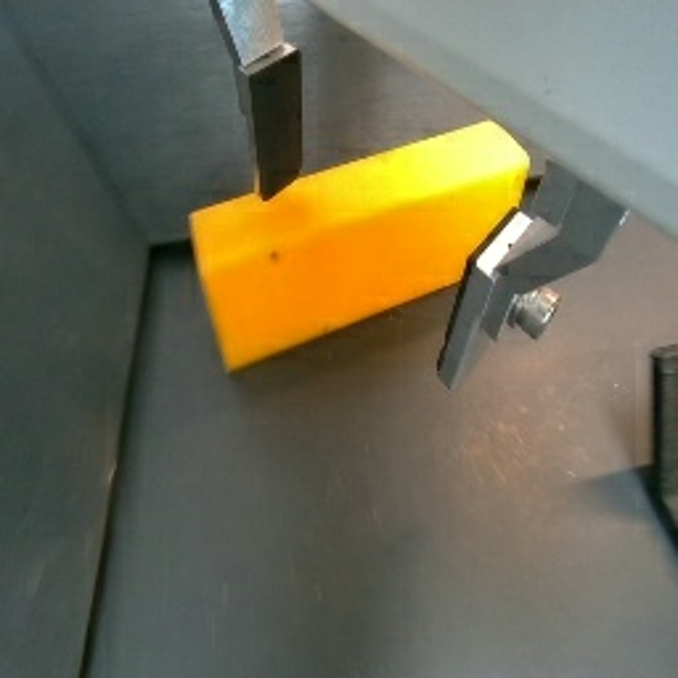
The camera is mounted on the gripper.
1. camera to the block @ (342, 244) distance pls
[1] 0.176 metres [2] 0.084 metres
1
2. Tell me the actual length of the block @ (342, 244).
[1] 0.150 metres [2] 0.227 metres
1
